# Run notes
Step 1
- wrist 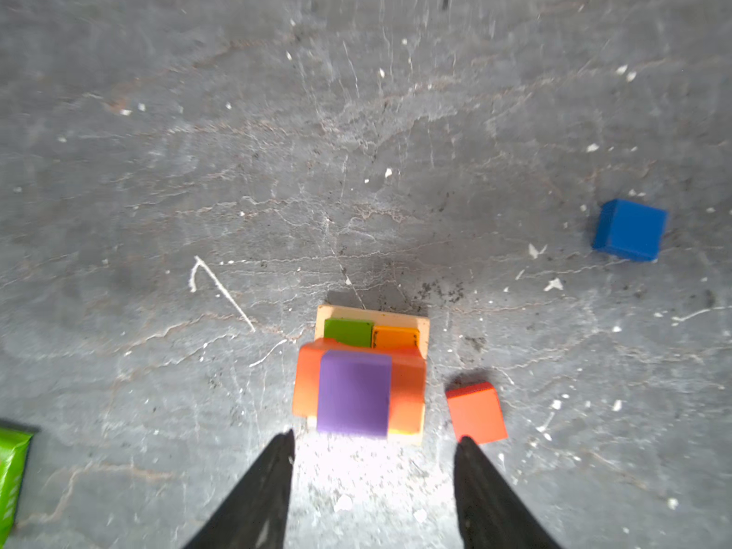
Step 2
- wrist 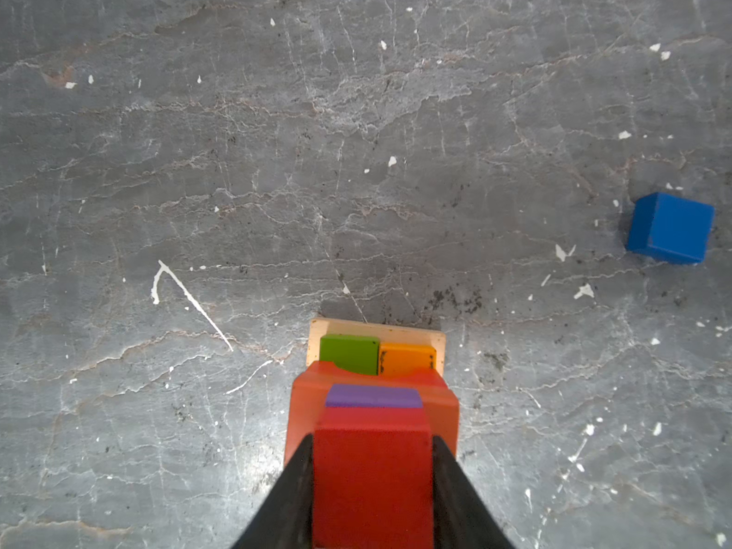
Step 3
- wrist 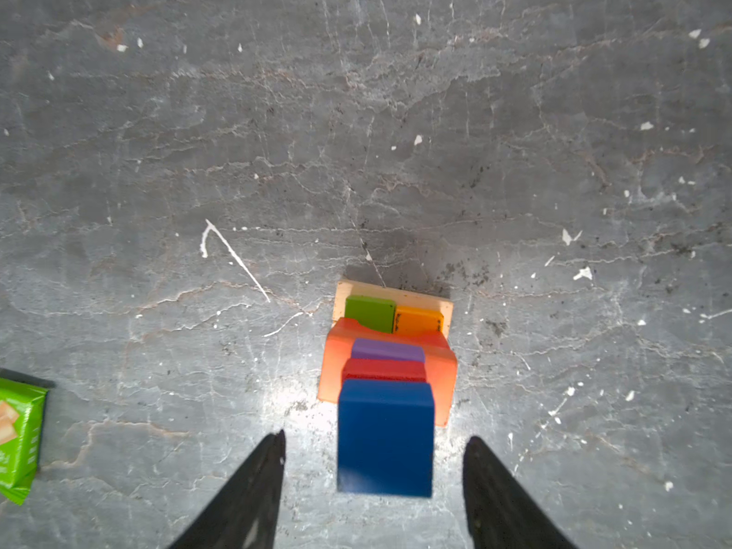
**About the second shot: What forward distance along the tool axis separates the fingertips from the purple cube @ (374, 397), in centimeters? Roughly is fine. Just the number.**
1

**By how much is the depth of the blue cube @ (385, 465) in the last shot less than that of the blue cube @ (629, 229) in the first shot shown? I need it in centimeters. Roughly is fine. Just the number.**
10

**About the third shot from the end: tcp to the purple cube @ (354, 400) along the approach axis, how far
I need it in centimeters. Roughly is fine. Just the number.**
3

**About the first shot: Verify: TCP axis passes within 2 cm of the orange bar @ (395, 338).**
no

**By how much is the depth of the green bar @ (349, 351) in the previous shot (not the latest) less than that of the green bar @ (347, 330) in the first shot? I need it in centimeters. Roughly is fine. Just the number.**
3

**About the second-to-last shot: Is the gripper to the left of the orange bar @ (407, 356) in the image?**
yes

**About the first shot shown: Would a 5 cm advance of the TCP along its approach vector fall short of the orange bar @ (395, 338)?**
yes

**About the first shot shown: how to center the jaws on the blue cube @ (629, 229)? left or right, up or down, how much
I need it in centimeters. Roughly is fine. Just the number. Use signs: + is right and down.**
+16, -2

